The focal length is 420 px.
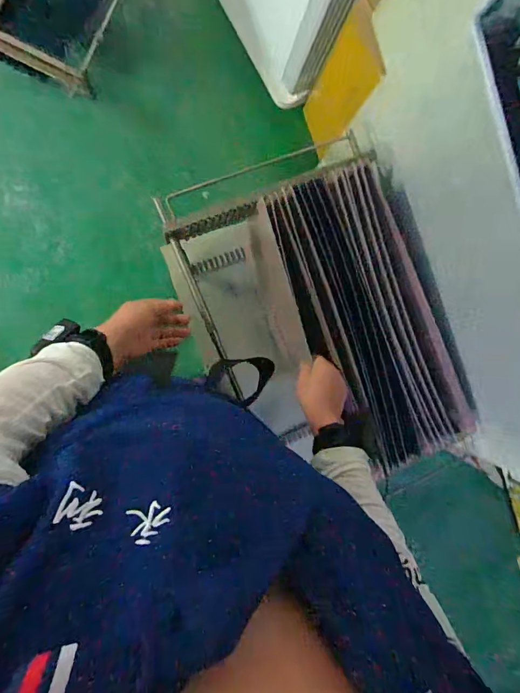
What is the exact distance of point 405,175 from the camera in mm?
736

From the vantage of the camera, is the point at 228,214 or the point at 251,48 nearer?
the point at 228,214

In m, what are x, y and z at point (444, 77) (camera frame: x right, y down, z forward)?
(0.253, -0.369, 0.576)

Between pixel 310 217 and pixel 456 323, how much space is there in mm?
317

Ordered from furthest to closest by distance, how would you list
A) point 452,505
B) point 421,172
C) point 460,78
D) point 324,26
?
point 324,26 > point 452,505 > point 421,172 > point 460,78

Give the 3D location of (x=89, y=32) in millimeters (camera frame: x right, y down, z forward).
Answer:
(-494, -912, 1218)

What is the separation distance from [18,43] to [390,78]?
3.580ft

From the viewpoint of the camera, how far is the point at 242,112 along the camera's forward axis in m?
1.591

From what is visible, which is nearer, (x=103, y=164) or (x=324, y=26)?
(x=324, y=26)

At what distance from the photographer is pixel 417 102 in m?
0.646

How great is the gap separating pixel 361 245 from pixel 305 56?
83.2 centimetres

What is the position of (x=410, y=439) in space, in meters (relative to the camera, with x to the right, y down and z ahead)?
(0.267, 0.165, 0.743)

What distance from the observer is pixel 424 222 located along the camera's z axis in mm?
734

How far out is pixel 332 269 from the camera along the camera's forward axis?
2.319 ft

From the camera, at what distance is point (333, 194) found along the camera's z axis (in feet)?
2.302

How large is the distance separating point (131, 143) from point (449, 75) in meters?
1.225

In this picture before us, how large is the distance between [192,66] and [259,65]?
0.854 feet

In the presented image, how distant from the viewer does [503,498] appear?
753 millimetres

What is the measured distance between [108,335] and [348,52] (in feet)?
3.763

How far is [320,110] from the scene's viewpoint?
4.471 ft

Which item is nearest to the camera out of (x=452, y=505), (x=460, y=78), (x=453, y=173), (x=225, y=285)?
(x=460, y=78)

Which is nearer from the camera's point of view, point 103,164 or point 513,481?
point 513,481

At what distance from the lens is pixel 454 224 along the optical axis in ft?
2.170
